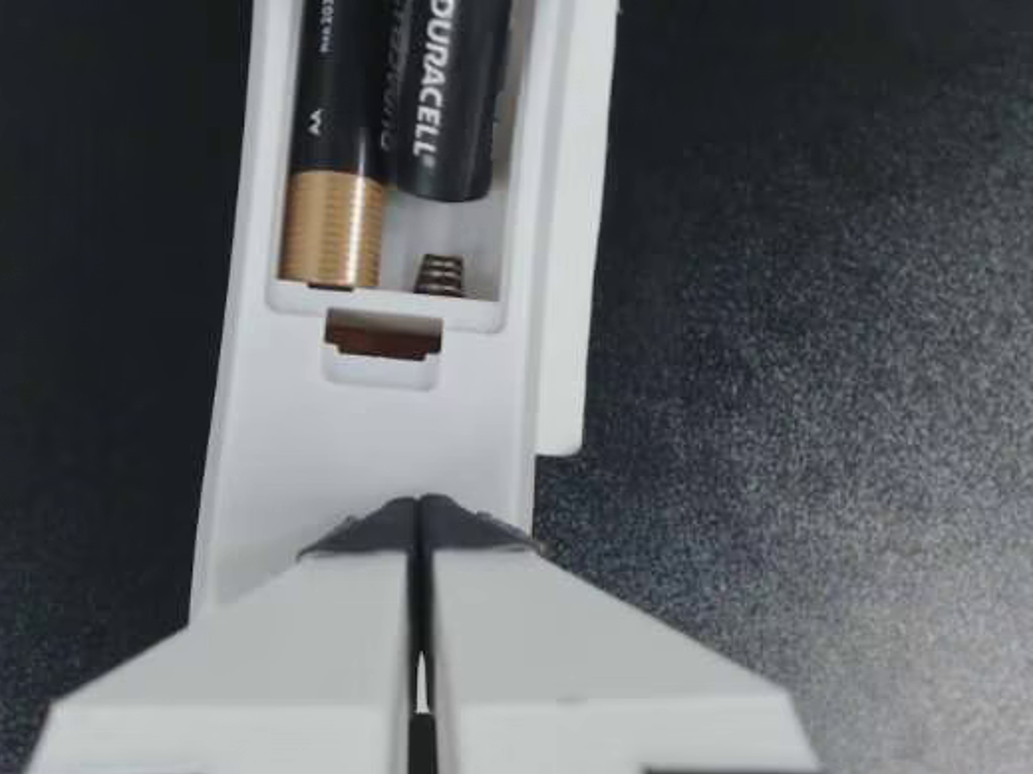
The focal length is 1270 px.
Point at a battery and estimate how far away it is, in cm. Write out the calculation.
Pixel: (457, 38)
Edge pixels: (401, 92), (496, 103)
Size in the image = √((496 - 401)² + (103 - 92)²) = 96 px
Real size ≈ 1.2 cm
Depth = focal length × real size / size in the image = 1270 × 1.2 / 96 = 15.9 cm
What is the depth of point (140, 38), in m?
0.193
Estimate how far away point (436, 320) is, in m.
0.163
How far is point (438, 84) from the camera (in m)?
0.150
